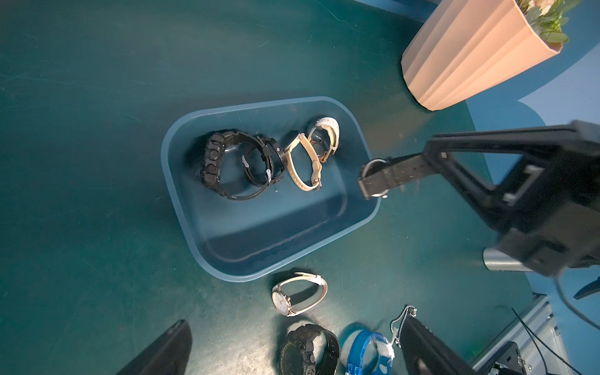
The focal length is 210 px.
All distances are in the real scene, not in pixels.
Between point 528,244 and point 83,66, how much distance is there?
41.8 cm

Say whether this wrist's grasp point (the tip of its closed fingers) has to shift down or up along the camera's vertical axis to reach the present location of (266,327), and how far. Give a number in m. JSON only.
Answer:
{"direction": "down", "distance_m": 0.095}

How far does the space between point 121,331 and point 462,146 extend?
332 mm

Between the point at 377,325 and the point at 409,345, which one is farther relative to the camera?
the point at 377,325

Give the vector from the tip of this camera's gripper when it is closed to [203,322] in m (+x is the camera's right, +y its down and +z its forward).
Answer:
(-0.101, 0.075, 0.131)

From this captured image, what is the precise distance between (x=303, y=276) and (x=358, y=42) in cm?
42.5

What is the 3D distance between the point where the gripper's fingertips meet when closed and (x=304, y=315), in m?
0.201

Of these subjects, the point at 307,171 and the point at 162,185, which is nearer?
the point at 162,185

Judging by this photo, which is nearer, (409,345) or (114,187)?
(409,345)

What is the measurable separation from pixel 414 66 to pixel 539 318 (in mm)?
609

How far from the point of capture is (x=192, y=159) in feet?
0.781

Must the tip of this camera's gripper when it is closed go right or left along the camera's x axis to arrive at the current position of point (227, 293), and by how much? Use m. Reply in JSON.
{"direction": "left", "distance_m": 0.079}

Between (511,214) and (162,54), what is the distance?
37.5 centimetres

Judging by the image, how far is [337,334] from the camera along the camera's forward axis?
288 mm

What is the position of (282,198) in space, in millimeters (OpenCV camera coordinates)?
(-20, 2, 286)

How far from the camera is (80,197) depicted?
0.664ft

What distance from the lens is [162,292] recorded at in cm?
21.5

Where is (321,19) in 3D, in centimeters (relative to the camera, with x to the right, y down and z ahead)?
(4.4, -30.5, 38.2)

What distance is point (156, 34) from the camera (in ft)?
0.848

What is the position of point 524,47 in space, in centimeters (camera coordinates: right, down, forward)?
(33.7, -20.9, 31.0)

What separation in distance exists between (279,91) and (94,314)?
324 mm

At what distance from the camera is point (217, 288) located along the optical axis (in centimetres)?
23.7

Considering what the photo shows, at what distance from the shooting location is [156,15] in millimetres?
263

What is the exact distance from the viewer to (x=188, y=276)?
227mm

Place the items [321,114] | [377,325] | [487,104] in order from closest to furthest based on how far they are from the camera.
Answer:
[321,114], [377,325], [487,104]

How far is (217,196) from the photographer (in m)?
0.251

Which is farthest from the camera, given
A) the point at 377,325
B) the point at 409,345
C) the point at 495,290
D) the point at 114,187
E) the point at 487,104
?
the point at 487,104
